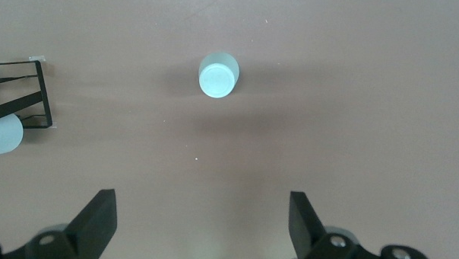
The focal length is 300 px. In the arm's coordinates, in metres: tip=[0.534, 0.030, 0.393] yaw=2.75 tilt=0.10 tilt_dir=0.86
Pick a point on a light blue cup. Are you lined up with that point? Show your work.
Light blue cup: at (219, 71)
Where the gripper would land: (222, 87)
Offset right in the image ≈ -0.004 m
Offset up in the image ≈ 0.028 m
Image right, in the arm's axes = (cos(yaw), sin(yaw)) = (cos(2.75), sin(2.75)) = (-0.924, 0.382)
Image up, in the arm's axes = (-sin(yaw), cos(yaw)) = (-0.382, -0.924)
Move = offset right · image right + offset up · image up = -0.004 · (-0.924, 0.382) + 0.028 · (-0.382, -0.924) = (-0.007, -0.027) m
New position = tip + move = (0.534, 0.030) + (-0.007, -0.027) = (0.527, 0.003) m
Length of the move = √((-0.007)² + (-0.027)²) = 0.028 m
Lined up (within 0.02 m)? 0.028 ≥ 0.02, so no
